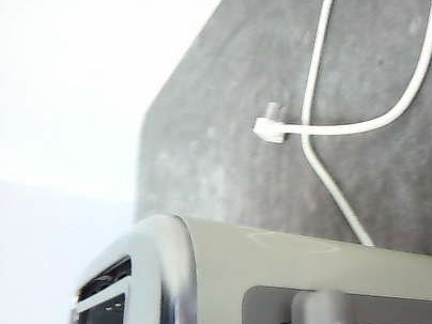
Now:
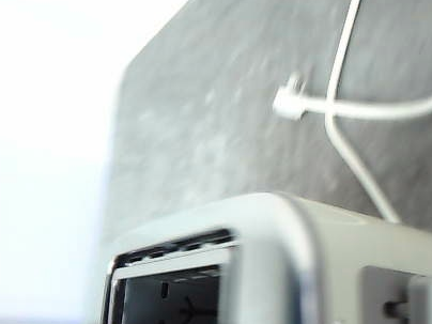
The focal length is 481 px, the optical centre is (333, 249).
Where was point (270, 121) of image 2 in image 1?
[259, 149]
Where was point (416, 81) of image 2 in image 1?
[378, 94]
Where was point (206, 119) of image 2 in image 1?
[209, 154]
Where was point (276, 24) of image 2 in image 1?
[260, 55]
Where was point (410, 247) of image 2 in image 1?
[323, 263]
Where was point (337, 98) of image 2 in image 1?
[312, 120]
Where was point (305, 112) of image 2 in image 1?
[286, 138]
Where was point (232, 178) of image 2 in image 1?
[230, 208]
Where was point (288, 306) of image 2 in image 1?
out of view
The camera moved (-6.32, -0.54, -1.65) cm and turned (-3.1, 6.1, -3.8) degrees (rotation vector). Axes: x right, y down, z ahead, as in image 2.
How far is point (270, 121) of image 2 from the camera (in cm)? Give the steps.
Match in image 1: (259, 149)
Lens distortion: small
Corrected for the turn = (259, 149) rotated by (3.1, -6.1, 3.8) degrees = (212, 112)
Parallax in x = 212 - 270 = -58 px
Pixels from centre = 212 - 333 = -121 px
Depth = (focal length * move right - pixels from centre * move ahead) / parallax = (481 * (-6.32) - (-121) * (-1.65)) / (-58) = (-3039.92 - 199.65) / (-58) = -3239.57 / (-58) = 55.9 cm
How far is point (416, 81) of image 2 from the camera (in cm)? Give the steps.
Match in image 1: (378, 94)
Lens distortion: small
Corrected for the turn = (378, 94) rotated by (3.1, -6.1, 3.8) degrees = (338, 67)
Parallax in x = 338 - 416 = -78 px
Pixels from centre = 338 - 333 = 5 px
Depth = (focal length * move right - pixels from centre * move ahead) / parallax = (481 * (-6.32) - 5 * (-1.65)) / (-78) = (-3039.92 - (-8.25)) / (-78) = -3031.67 / (-78) = 38.9 cm
